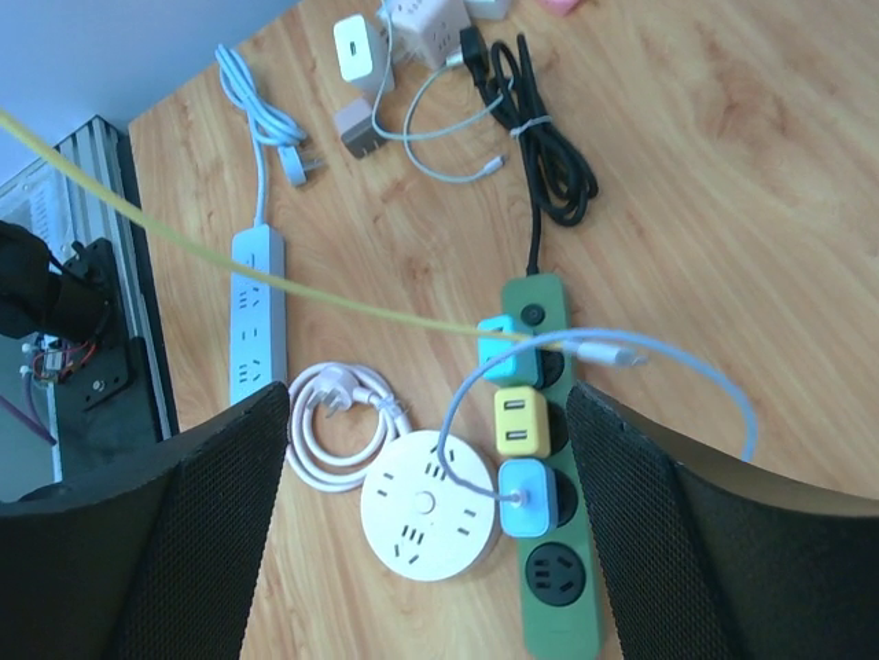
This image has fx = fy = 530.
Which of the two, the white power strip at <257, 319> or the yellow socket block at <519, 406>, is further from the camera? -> The white power strip.
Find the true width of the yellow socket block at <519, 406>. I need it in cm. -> It measures about 3.2cm.
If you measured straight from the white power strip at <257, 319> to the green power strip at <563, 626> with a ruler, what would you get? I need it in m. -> Somewhere around 0.337m.
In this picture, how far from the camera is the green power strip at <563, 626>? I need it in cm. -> Approximately 31.5cm.
